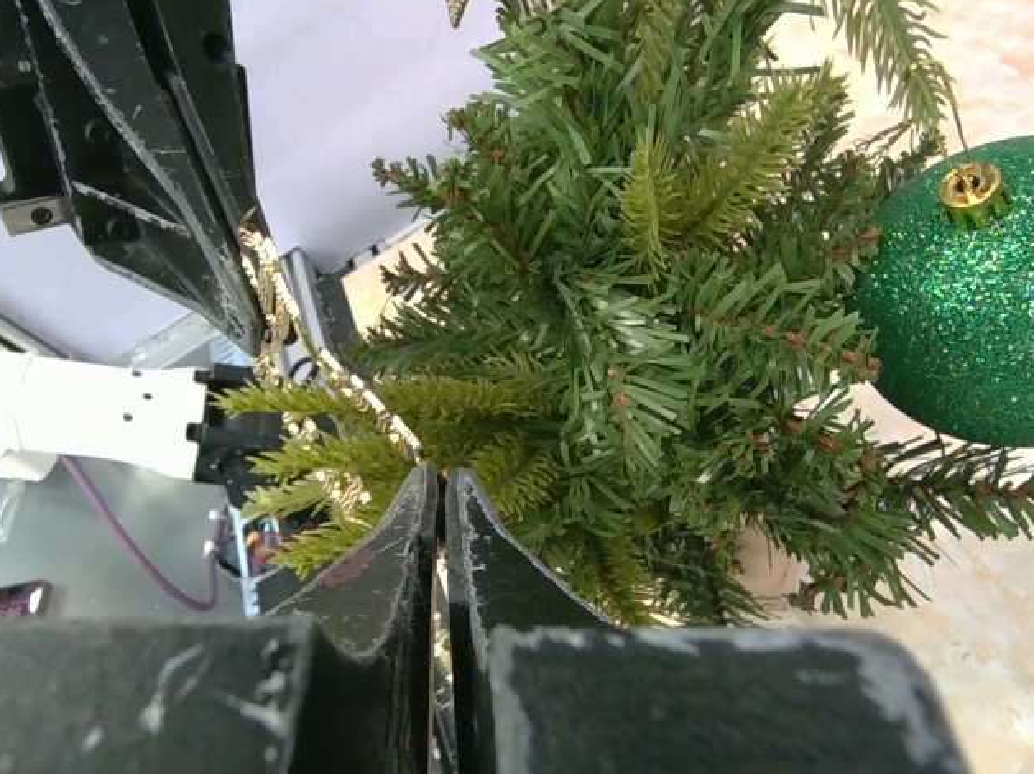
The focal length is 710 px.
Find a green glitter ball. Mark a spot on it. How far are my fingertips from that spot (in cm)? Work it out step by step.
Where the fingertips would meet: at (445, 482), depth ≈ 14.9 cm
Green glitter ball: at (1013, 304), depth ≈ 15.2 cm
Forward = object depth - fingertip depth = 15.2 - 14.9 = 0.3 cm
Right of the fingertips ≈ 12.3 cm
Down from the fingertips ≈ -3.8 cm
Distance = sqrt(forward^2 + right^2 + down^2) = sqrt(0.3^2 + 12.3^2 + (-3.8)^2) = 12.9 cm
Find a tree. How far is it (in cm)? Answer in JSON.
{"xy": [620, 355], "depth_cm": 18.8}
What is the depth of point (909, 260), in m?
0.166
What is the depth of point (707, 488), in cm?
16.4
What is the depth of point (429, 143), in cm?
75.0
